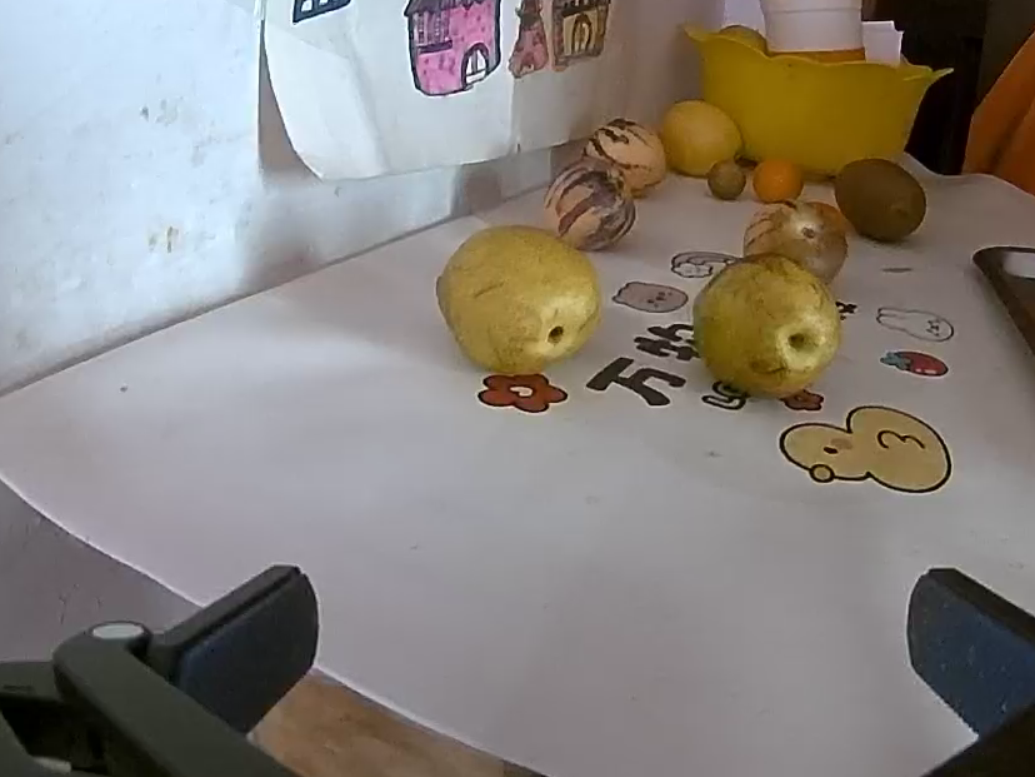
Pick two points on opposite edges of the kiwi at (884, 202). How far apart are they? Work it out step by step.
True span ≈ 5.7 cm
Edge pixels: (853, 163), (909, 233)
Apparent span = sqrt((909 - 853)^2 + (233 - 163)^2) = 90 px
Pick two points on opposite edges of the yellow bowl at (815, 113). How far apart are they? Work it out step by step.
True span ≈ 16.5 cm
Edge pixels: (703, 87), (910, 128)
Apparent span = sqrt((910 - 703)^2 + (128 - 87)^2) = 211 px
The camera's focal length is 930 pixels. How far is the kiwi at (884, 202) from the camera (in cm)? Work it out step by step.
Depth = focal length * true span / apparent span = 930 * 5.7 / 90 = 58.9 cm
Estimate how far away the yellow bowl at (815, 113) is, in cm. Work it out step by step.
Depth = focal length * true span / apparent span = 930 * 16.5 / 211 = 72.7 cm
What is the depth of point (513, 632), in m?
0.213
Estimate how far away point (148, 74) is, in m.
0.300
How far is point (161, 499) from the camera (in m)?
0.238
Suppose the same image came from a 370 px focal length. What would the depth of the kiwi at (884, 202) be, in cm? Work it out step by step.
Depth = focal length * true span / apparent span = 370 * 5.7 / 90 = 23.4 cm
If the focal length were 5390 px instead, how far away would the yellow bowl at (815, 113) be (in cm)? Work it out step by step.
Depth = focal length * true span / apparent span = 5390 * 16.5 / 211 = 421.5 cm
